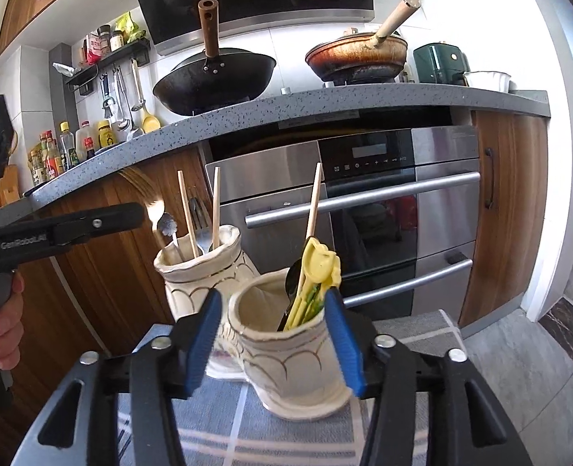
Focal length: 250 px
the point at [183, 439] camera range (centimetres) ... 16.9
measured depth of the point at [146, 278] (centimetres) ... 47.6
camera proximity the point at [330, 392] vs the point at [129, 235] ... point at [330, 392]
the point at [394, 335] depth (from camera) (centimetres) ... 25.6
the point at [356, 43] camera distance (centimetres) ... 48.7
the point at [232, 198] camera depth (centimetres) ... 43.6
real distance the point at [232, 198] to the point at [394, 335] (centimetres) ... 33.6
